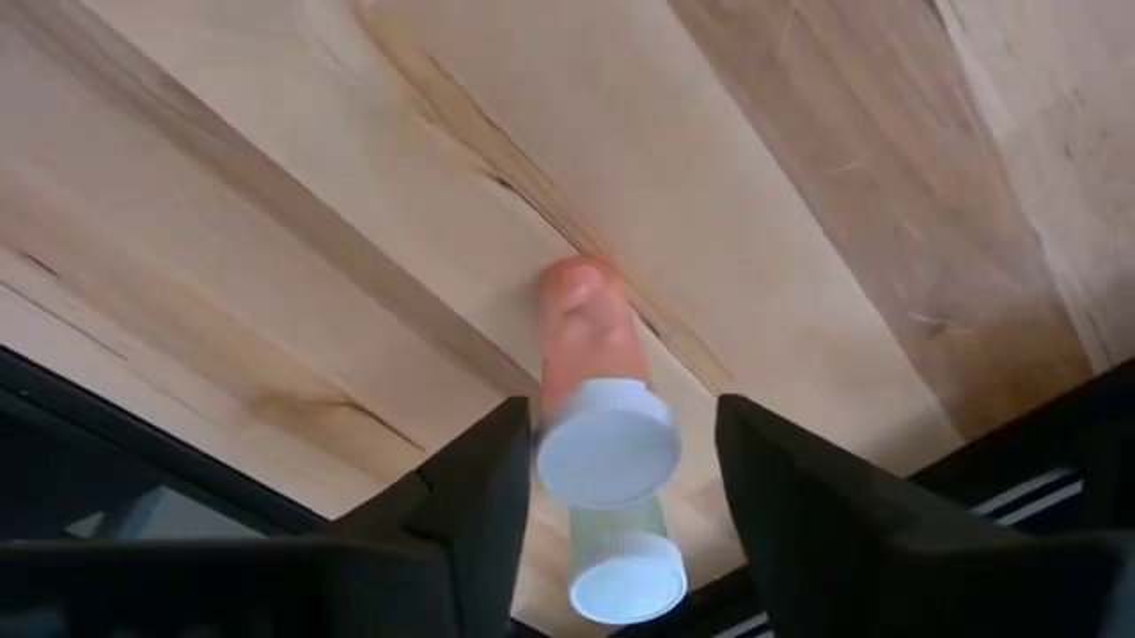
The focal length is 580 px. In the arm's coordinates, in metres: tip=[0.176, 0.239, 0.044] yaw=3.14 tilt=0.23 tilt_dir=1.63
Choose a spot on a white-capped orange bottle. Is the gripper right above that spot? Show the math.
White-capped orange bottle: pixel (603, 406)
Where the gripper would land: (634, 416)
Gap right in the picture ≈ -0.007 m
Gap up in the picture ≈ 0.009 m
Picture right, in the arm's axes = (cos(yaw), sin(yaw)) = (cos(3.14), sin(3.14)) = (-1.000, 0.002)
Picture up, in the arm's axes = (-sin(yaw), cos(yaw)) = (-0.002, -1.000)
Move = gap right × picture right + gap up × picture up = -0.007 × (-1.000, 0.002) + 0.009 × (-0.002, -1.000) = (0.007, -0.009) m
New position = tip + move = (0.176, 0.239) + (0.007, -0.009) = (0.183, 0.230) m
Distance to move = √(0.007² + (-0.009)²) = 0.011 m
Lined up (within 0.02 m)? 0.011 < 0.02, so yes
